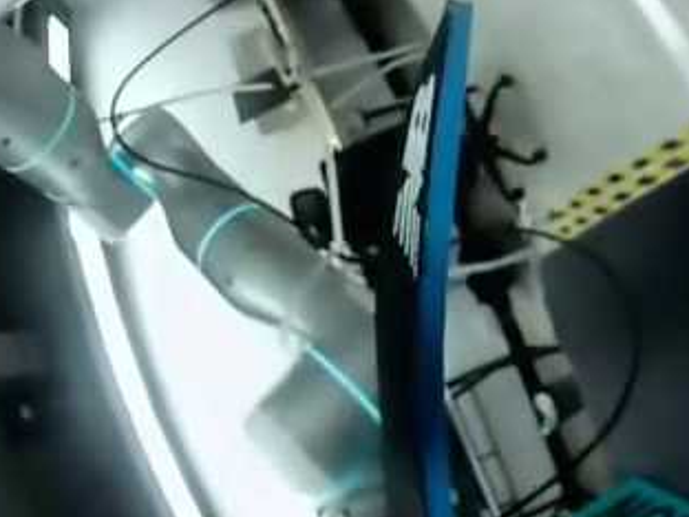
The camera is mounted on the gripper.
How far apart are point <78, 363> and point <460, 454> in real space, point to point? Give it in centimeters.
251.2 cm
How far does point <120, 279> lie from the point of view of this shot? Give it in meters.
3.149 m
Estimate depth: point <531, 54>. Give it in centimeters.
169.1 cm
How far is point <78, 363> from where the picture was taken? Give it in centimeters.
270.4 cm
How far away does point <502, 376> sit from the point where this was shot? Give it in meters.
2.907 m
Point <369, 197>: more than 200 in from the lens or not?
No
